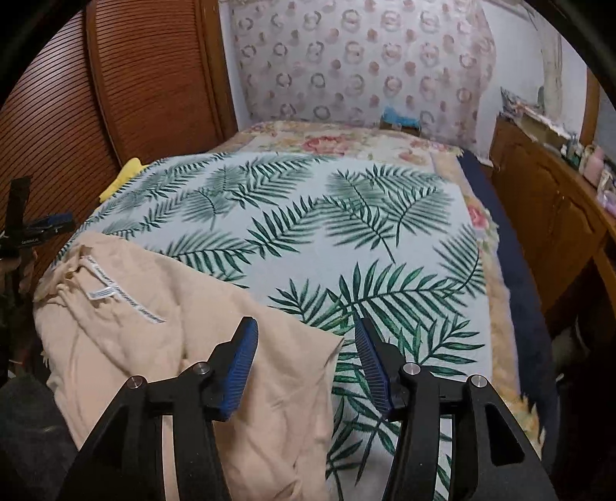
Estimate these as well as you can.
range to the floral sheet at 347,139:
1149 millimeters
range to the spot at 150,399:
61 millimeters
range to the spot at 329,146:
1079 millimeters
range to the spot at 280,388:
120 millimeters
range to the spot at 265,186:
284 millimeters
